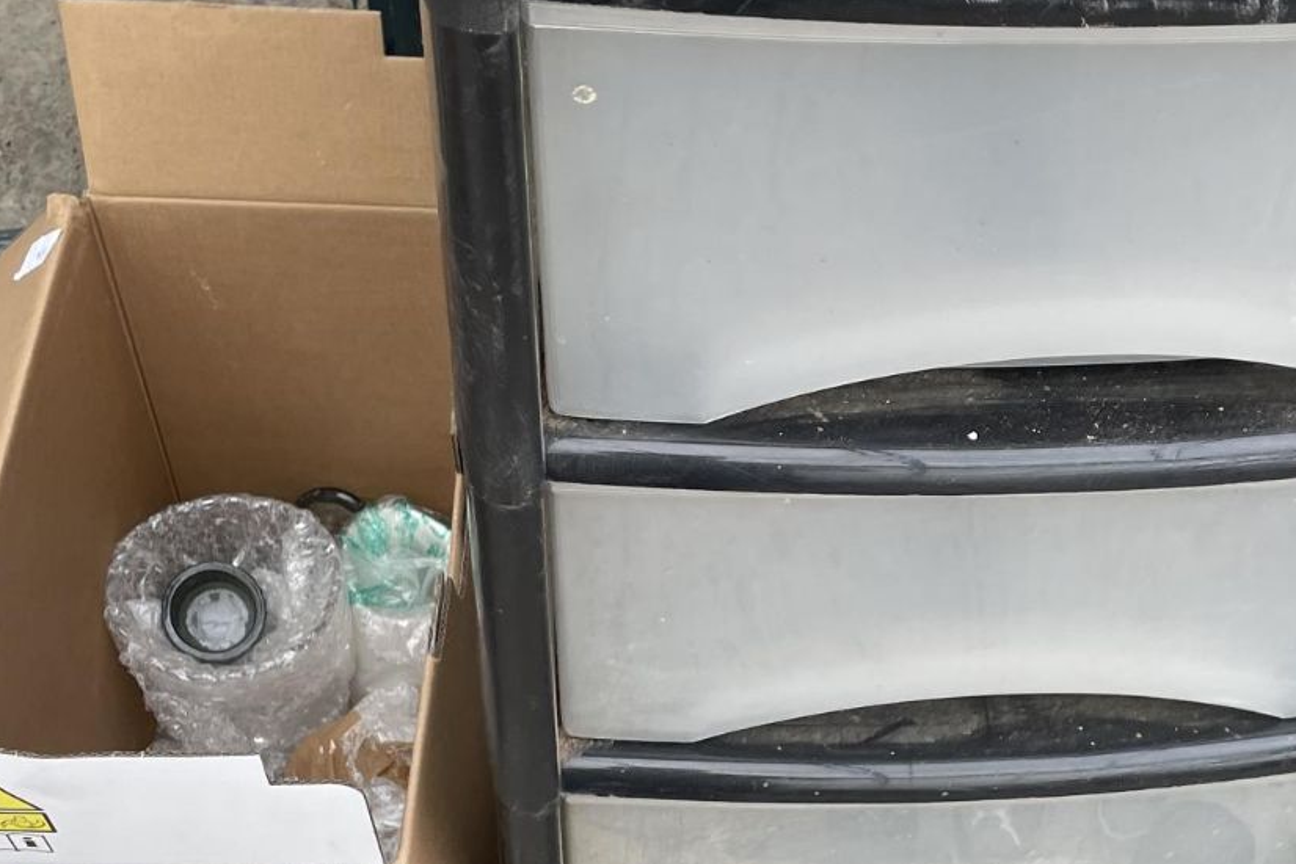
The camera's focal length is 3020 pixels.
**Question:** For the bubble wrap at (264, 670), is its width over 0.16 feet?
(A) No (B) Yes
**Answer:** (B)

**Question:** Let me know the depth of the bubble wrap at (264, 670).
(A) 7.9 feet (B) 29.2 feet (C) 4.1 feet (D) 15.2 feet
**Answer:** (C)

